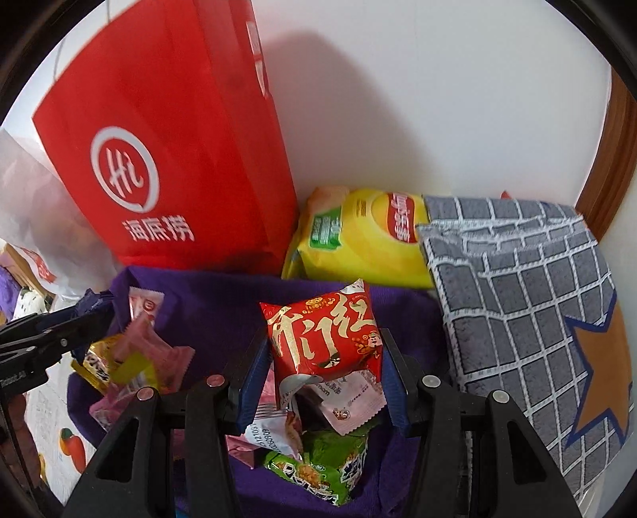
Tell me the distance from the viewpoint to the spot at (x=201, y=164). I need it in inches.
5.1 in or so.
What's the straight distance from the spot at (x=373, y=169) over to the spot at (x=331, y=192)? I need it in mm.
Somewhere around 58 mm.
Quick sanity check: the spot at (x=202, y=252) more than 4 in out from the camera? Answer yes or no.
yes
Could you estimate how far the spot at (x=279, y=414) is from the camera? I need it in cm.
Around 11.2 cm.
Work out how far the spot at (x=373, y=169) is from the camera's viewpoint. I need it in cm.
25.7 cm or so.
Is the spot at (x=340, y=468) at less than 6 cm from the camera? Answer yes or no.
no
